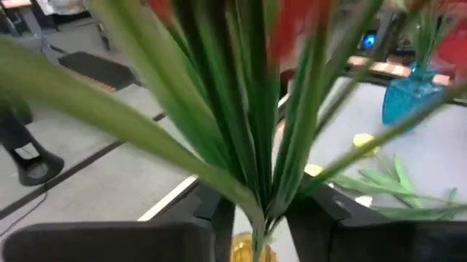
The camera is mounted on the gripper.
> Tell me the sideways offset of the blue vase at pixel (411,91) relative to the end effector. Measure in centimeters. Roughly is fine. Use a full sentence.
To line the gripper up with the blue vase at pixel (411,91), it needs to move 30 centimeters right.
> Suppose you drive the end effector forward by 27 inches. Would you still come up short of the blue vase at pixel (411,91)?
no
